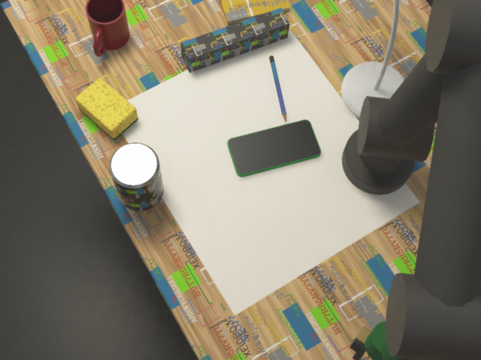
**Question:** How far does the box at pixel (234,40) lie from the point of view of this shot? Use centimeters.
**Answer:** Along the camera's viewing axis, the box at pixel (234,40) is 120.2 centimeters out.

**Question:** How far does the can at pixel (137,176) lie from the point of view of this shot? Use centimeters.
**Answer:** Along the camera's viewing axis, the can at pixel (137,176) is 103.2 centimeters out.

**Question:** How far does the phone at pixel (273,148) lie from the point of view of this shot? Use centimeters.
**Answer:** Along the camera's viewing axis, the phone at pixel (273,148) is 117.0 centimeters out.

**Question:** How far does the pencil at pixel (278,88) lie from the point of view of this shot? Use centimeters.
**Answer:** Along the camera's viewing axis, the pencil at pixel (278,88) is 121.4 centimeters out.

